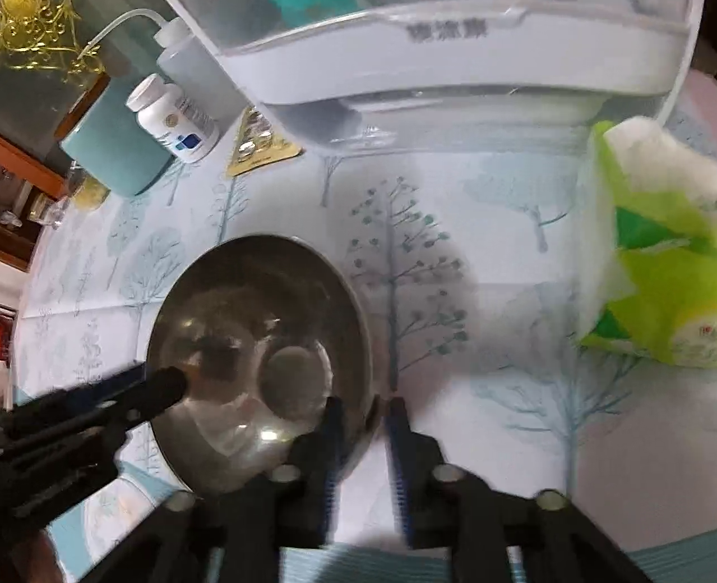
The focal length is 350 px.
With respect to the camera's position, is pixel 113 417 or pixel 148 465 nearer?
pixel 113 417

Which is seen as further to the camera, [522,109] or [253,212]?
[253,212]

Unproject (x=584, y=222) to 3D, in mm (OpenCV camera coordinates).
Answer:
(112, -37, 141)

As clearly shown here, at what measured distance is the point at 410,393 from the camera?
0.547ft

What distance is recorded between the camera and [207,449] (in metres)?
0.145

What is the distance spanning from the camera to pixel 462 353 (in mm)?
165

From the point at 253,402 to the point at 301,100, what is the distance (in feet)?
0.526

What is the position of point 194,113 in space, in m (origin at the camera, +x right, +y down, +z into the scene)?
(-0.155, -0.172, 0.266)

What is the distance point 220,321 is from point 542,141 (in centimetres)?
21.5

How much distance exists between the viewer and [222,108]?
28.8cm

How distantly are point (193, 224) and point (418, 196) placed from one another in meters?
0.193

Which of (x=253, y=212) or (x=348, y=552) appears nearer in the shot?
(x=348, y=552)

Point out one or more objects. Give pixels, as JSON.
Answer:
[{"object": "white clear-lidded container", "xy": [475, 44]}]

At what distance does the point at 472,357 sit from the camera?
0.533 ft

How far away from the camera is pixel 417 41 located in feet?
0.371

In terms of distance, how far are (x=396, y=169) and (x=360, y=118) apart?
0.042 meters

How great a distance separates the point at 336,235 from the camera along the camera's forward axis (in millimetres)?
213

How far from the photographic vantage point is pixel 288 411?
16.4cm
